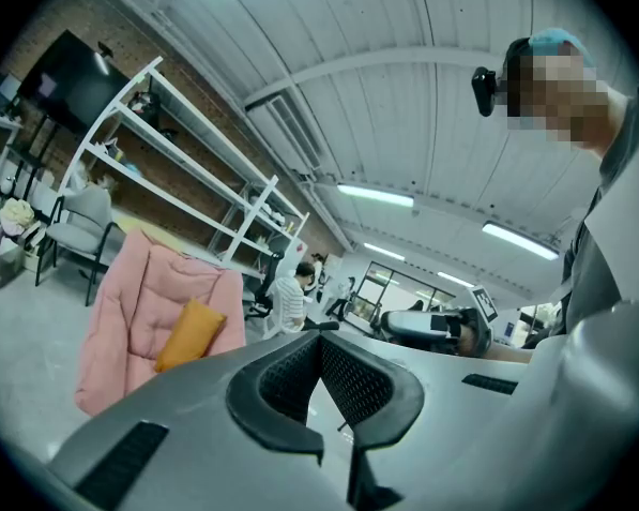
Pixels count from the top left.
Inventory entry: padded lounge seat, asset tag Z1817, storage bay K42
Q1. Could you work out the distance between pixel (x=217, y=267) and the pillow near (x=189, y=334)? No need to be exact. Tell me briefly.
A1. About 0.4 meters.

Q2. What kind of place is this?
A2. An indoor workspace or workshop

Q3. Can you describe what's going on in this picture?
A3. A gripper with dark textured jaws is in the foreground of a bright indoor room with long ceiling lights. A person with a pixelated face leans in on the right, while white shelves, chairs and a dark screen stand on the left. Farther back, someone in a striped top is near the middle of the room.

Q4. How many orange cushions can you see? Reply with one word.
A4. One

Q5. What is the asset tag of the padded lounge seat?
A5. The asset tag is Z1817.

